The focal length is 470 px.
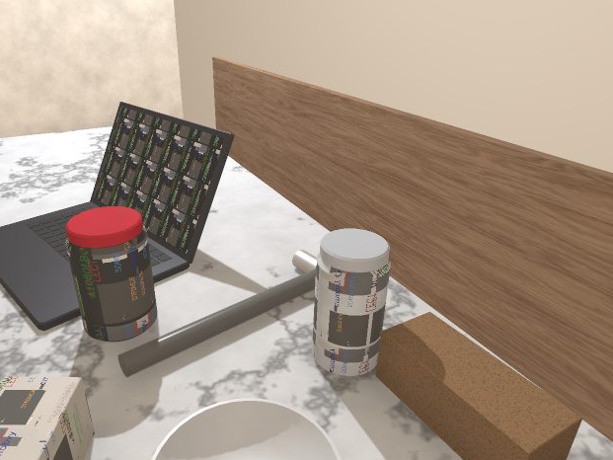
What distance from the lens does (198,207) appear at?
66.6 cm

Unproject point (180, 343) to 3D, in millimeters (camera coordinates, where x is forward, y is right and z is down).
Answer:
(498, -136, 121)

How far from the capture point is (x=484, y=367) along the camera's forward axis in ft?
1.406

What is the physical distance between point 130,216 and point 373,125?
0.492 meters

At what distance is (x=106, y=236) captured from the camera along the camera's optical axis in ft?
1.521

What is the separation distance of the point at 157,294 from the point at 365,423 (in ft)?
1.041

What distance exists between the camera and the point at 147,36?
134.0cm

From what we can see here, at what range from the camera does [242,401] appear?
0.413 m

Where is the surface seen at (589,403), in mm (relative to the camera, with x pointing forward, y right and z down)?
(594, 340, 209)

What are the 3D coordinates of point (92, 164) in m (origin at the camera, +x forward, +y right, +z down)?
(1.072, -0.504, -0.155)

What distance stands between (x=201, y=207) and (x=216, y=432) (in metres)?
0.341

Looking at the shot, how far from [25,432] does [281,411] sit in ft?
0.656

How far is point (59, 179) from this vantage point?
0.979 m

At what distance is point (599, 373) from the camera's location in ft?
1.887

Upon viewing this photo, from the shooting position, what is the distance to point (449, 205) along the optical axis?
2.382 ft

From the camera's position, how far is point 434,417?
42.9cm
